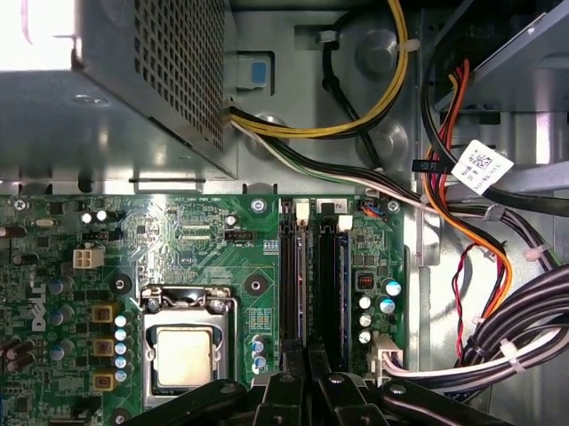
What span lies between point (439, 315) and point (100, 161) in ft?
0.61

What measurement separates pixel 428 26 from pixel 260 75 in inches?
3.84

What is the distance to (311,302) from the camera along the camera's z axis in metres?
0.19

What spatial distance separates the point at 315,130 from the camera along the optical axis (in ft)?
0.55

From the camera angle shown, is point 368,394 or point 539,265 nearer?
point 368,394

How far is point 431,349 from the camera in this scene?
0.20m

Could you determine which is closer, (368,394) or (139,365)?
(368,394)

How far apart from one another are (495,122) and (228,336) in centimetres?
18.8

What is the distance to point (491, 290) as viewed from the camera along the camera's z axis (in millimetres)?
203

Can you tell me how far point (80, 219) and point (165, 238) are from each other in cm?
4.9

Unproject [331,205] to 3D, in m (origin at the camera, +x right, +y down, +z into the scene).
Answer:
(0.024, -0.006, 0.178)

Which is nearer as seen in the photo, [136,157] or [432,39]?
[136,157]

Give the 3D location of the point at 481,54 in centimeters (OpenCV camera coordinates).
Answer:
(7.9, -6.5, 13.9)

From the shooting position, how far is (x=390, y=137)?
198 mm

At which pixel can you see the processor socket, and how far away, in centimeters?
(184, 356), 18.6 centimeters

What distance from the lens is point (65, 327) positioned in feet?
0.63

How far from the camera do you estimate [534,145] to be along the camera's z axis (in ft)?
0.64

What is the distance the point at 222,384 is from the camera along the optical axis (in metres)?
0.10
